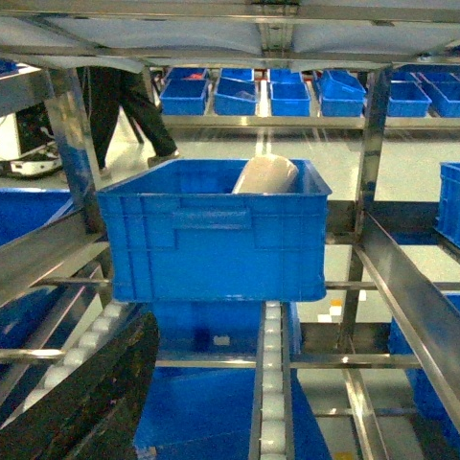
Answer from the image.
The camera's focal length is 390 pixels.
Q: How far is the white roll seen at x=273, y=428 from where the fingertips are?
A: around 31.3 centimetres
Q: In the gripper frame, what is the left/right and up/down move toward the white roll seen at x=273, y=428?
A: 2.0 centimetres left, then 27.3 centimetres down
